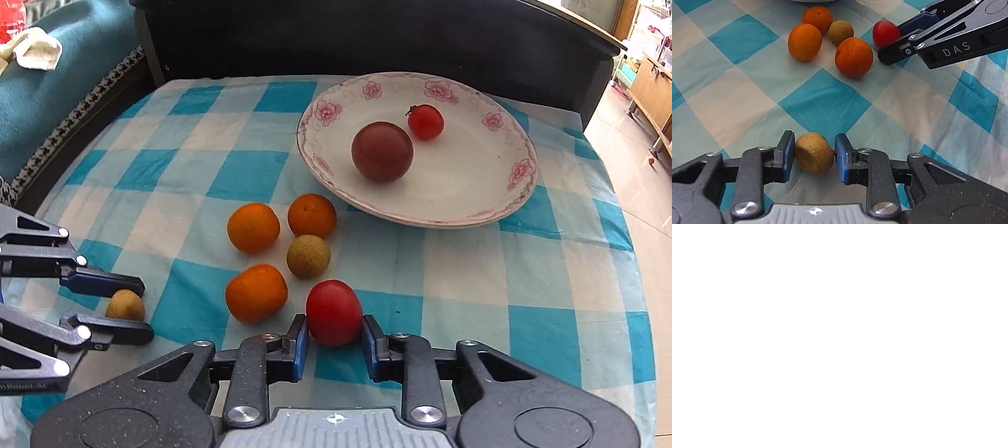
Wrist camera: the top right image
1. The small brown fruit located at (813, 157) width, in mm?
23 mm.
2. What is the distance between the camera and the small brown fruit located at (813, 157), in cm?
13.9 cm.
